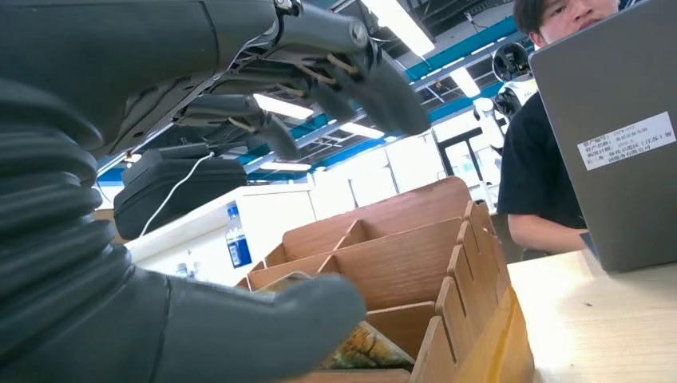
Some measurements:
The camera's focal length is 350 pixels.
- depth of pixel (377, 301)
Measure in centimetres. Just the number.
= 23.6
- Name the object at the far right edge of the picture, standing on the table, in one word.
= Laptop
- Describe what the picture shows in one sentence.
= A dark grey robotic hand reaches over a wooden organiser with several compartments on a table, while a person in a black shirt sits behind a laptop in a bright indoor space.
